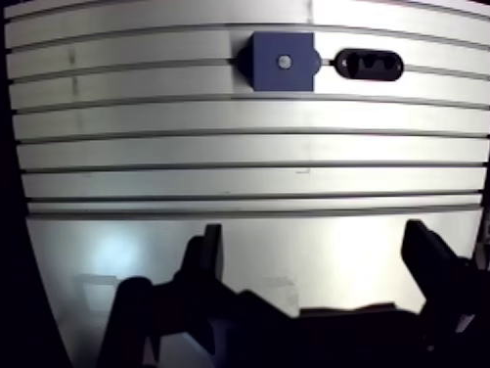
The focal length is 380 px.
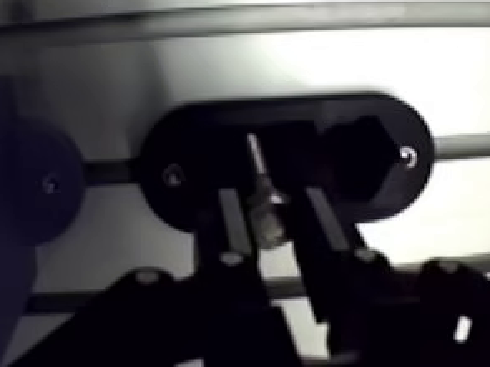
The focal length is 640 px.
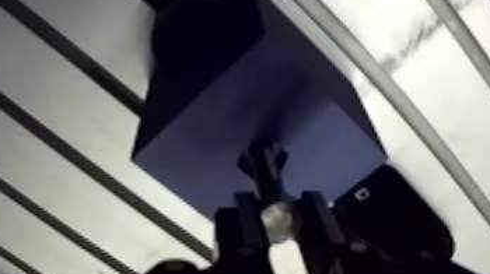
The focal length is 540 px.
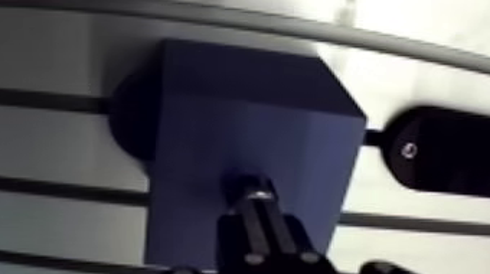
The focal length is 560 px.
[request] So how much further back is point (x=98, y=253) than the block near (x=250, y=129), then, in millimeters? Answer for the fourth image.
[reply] Approx. 100 millimetres
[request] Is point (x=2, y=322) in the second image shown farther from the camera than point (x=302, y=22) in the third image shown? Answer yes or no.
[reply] No
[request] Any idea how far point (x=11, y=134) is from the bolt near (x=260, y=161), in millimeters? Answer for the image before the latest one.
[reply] Approx. 160 millimetres
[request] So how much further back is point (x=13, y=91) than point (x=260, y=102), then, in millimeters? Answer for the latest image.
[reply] Approx. 60 millimetres
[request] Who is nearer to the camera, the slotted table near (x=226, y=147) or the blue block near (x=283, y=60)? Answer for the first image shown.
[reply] The blue block
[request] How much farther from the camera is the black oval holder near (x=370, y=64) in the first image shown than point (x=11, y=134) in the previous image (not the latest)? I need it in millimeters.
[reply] 192 millimetres
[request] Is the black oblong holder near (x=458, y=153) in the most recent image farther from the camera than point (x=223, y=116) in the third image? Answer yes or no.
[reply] Yes
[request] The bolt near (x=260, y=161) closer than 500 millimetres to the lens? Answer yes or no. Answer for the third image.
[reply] Yes
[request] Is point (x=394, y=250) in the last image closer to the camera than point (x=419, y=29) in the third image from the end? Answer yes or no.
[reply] No
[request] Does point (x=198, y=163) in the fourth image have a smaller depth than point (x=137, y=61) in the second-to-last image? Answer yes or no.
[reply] Yes
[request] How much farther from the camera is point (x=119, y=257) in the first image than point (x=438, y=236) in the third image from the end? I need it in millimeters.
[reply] 341 millimetres
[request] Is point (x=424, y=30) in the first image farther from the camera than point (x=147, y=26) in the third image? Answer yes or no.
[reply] Yes
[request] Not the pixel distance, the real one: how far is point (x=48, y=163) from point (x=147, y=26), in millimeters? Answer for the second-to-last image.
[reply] Approx. 102 millimetres
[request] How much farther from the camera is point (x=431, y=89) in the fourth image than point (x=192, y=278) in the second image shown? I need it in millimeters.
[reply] 133 millimetres
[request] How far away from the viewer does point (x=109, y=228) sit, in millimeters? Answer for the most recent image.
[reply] Approx. 289 millimetres
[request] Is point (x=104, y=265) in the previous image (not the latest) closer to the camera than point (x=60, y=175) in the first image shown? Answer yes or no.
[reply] Yes
